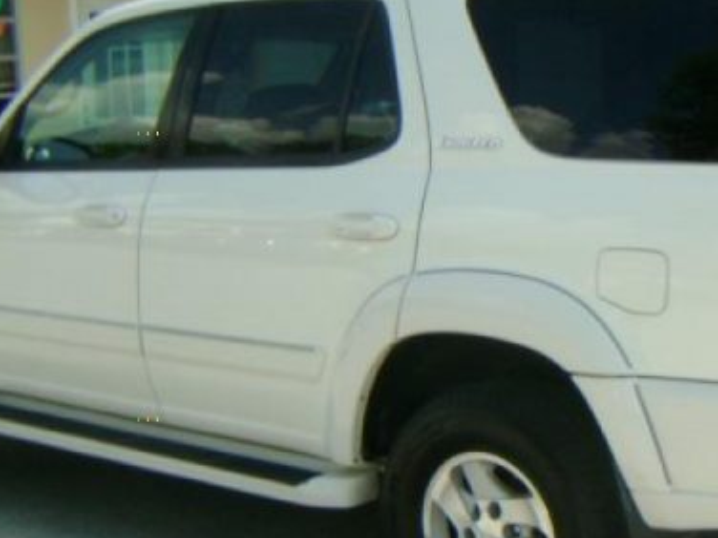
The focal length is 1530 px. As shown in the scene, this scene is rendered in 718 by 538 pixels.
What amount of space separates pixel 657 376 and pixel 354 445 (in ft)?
3.74

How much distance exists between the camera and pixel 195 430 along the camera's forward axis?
17.1 ft

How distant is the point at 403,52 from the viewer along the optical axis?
182 inches

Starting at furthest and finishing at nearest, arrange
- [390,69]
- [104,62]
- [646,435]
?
[104,62] > [390,69] > [646,435]

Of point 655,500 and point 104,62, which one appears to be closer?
point 655,500

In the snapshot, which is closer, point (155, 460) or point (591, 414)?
point (591, 414)

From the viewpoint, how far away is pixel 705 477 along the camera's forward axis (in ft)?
12.5

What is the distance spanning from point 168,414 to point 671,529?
198cm

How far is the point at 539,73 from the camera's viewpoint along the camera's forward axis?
431 centimetres

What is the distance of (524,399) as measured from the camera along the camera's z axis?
421 centimetres

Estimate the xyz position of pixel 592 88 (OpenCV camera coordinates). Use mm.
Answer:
(641, -496, 4183)

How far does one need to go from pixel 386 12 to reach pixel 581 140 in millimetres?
863

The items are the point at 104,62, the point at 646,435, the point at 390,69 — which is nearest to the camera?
the point at 646,435

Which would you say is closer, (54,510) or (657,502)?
(657,502)

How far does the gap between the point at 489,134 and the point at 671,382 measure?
36.7 inches

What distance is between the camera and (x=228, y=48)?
522 cm

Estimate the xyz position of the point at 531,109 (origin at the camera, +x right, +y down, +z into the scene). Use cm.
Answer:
(49, -45, 430)

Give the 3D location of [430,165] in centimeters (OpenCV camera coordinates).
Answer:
(21, -30, 447)

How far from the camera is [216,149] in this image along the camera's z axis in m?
5.14

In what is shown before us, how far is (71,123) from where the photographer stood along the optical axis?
575 cm

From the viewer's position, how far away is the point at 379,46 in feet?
15.5

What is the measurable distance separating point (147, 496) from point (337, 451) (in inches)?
69.2

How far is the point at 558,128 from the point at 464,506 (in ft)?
3.65
